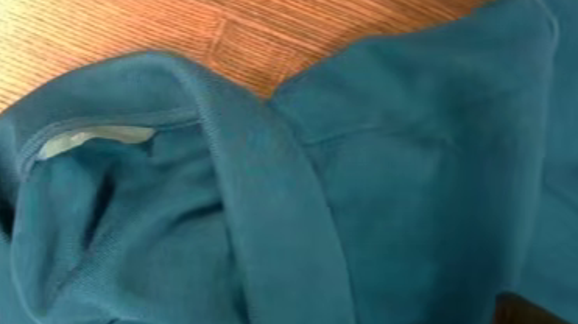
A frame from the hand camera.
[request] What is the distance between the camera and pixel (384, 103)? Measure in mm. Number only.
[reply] 237
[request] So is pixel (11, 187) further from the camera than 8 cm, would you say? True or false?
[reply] True
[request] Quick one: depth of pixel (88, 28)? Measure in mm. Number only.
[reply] 219
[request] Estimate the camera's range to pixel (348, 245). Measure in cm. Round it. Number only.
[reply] 24
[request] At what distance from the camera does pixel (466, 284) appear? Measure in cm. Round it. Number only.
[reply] 24
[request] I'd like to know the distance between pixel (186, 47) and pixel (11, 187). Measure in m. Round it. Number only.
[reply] 0.10
